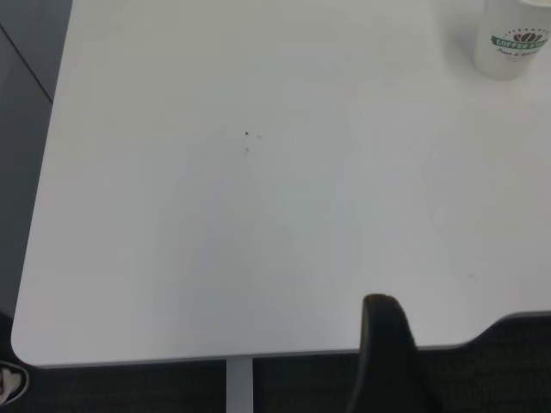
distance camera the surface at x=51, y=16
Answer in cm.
100.6

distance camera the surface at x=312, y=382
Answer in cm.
128.0

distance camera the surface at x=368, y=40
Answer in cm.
61.7

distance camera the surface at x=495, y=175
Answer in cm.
53.0

